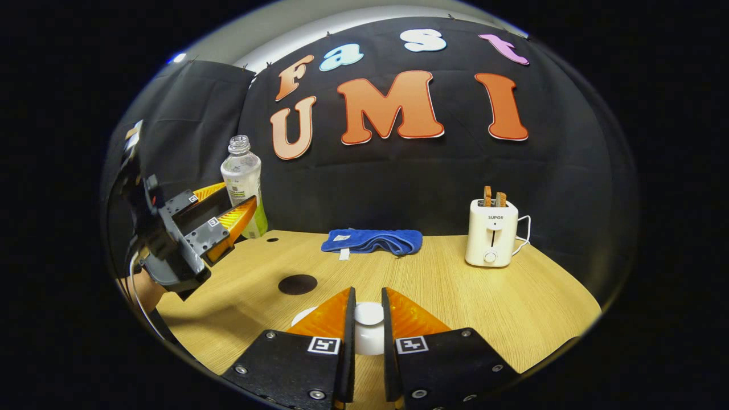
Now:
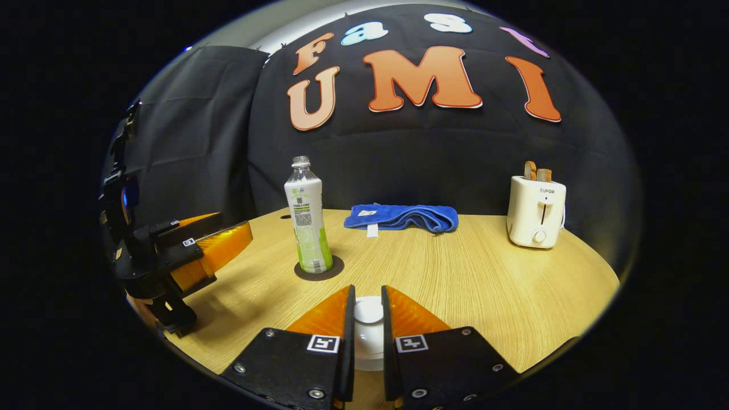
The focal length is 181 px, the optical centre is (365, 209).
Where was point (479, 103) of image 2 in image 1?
[441, 132]
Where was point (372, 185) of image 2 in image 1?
[346, 212]
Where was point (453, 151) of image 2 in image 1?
[416, 179]
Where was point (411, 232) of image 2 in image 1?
[377, 255]
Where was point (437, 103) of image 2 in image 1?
[401, 134]
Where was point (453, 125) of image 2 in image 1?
[416, 155]
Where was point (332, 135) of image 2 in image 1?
[310, 165]
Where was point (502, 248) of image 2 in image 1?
[457, 268]
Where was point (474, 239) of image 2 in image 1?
[432, 260]
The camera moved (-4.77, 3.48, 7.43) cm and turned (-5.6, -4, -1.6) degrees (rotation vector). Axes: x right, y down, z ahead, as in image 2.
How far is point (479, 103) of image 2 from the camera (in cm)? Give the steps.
In image 1: (441, 132)
Lens distortion: too large to triangulate
Estimated depth ≈ 33.9 cm
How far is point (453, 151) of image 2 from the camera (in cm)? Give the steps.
In image 1: (416, 179)
Lens distortion: too large to triangulate
Estimated depth ≈ 44.3 cm
